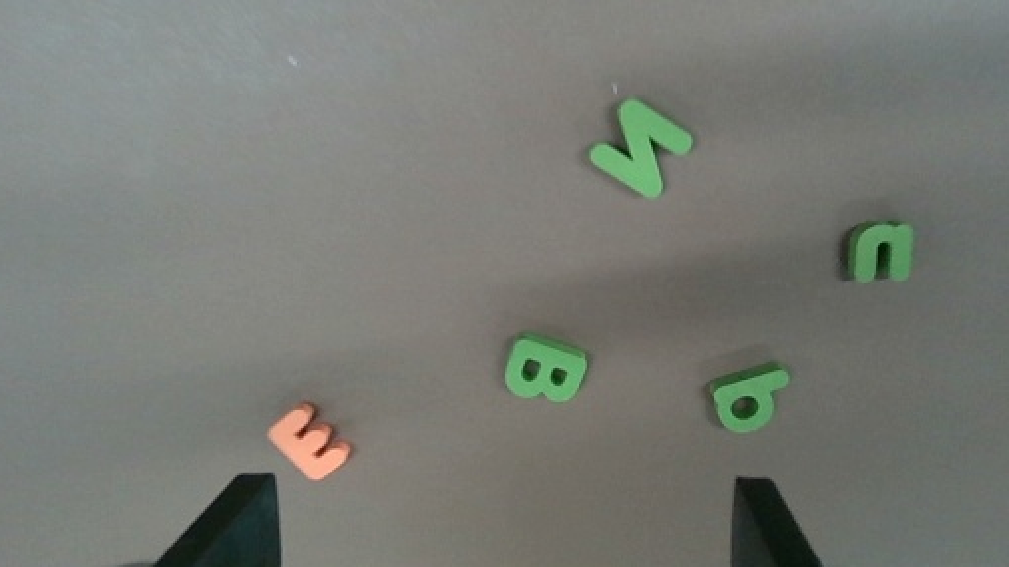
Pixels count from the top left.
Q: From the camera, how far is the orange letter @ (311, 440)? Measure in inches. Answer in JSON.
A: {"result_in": 13.0}
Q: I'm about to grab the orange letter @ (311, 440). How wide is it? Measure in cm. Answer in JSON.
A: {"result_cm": 2.3}
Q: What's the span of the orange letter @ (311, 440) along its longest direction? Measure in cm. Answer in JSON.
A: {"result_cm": 3.3}
